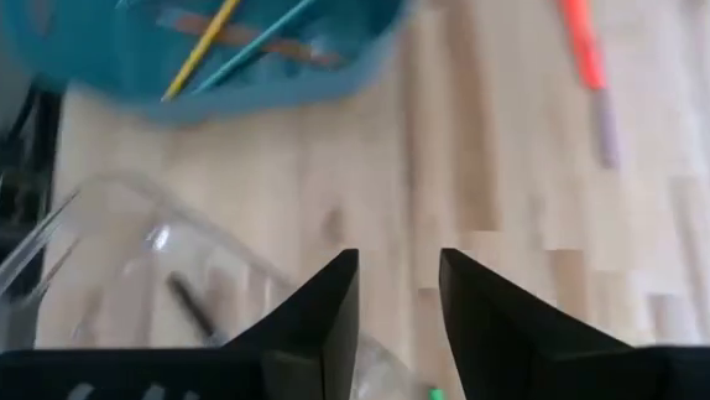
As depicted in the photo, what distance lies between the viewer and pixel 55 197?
36.3cm

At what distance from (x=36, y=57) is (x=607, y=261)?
49.9 cm

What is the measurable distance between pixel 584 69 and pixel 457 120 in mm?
151

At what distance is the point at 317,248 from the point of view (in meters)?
0.36

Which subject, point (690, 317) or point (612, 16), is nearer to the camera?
point (690, 317)

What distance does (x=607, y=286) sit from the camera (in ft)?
1.22

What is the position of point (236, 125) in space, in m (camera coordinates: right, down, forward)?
(-0.111, -0.070, 0.382)

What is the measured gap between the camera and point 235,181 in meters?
0.37

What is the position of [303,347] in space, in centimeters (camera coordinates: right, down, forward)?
(-0.7, 2.1, 5.8)

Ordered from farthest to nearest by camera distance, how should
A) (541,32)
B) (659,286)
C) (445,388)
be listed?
(541,32)
(659,286)
(445,388)

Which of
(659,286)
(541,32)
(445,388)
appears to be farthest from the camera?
(541,32)

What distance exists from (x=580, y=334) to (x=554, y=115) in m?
0.39

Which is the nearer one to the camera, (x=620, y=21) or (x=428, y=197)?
(x=428, y=197)

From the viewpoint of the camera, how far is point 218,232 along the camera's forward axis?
14.31 inches

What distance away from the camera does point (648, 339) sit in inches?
14.20

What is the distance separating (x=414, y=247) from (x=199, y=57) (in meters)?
0.28

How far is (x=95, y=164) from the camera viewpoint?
1.214 feet

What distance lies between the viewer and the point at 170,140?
37.7 centimetres

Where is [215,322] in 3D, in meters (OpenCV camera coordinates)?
(-0.119, 0.105, 0.348)

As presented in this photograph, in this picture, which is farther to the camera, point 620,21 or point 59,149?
point 620,21

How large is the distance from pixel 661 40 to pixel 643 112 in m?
0.09

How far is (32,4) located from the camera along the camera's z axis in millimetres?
296

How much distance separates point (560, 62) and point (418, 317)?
298 millimetres
